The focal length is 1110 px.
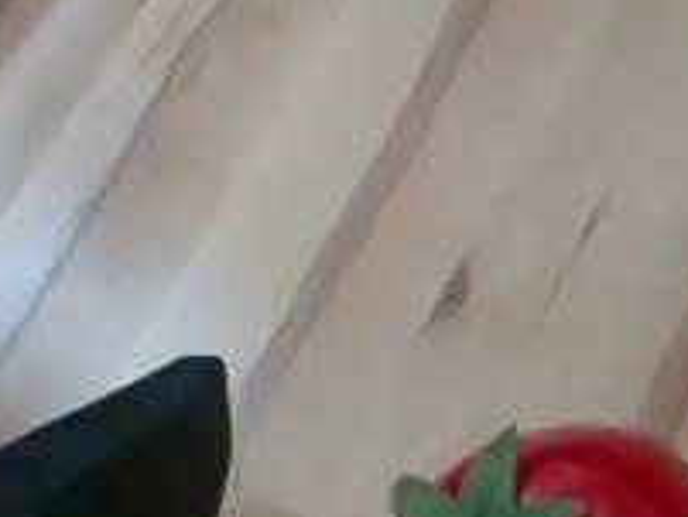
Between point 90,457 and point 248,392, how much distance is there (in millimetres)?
222

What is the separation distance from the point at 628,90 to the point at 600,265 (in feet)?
0.175

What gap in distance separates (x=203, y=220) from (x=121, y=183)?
4.2 centimetres

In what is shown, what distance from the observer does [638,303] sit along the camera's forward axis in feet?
0.858

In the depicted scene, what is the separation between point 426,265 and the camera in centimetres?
29.8

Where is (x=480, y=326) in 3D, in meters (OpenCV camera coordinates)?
(0.035, 0.017, 0.281)

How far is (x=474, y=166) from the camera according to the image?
30.6 cm

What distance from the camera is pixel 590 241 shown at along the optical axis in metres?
0.276

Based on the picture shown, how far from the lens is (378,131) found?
0.331m

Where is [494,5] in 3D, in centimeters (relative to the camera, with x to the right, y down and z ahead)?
(4.6, -7.7, 33.2)

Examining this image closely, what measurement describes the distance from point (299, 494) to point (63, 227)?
0.462 feet

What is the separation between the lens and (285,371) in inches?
12.02

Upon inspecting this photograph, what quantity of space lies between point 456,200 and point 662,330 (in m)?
0.073

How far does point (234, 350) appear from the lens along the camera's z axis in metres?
0.318

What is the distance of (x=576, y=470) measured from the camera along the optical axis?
0.611 ft

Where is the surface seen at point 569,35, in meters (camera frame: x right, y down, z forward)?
(0.065, -0.064, 0.312)

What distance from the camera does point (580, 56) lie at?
30.6 centimetres

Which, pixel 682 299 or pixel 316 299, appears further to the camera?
pixel 316 299

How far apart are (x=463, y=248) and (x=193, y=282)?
8.7 centimetres
